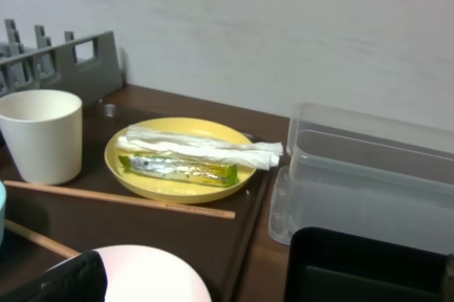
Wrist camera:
The sideways direction that takes the gripper toward the white bowl seen at x=156, y=284 is left.
Sliding the yellow-green wrapper over to the white bowl seen at x=156, y=284 would move it in the image in this vertical direction: down.
Pushing the white bowl seen at x=156, y=284 to the yellow-green wrapper moves it, in depth from the camera, farther
The gripper lines up with the plate seen at x=170, y=191 by moving to the left.
Vertical direction in the photo, the white bowl seen at x=156, y=284 to the plate seen at x=170, y=191: up.
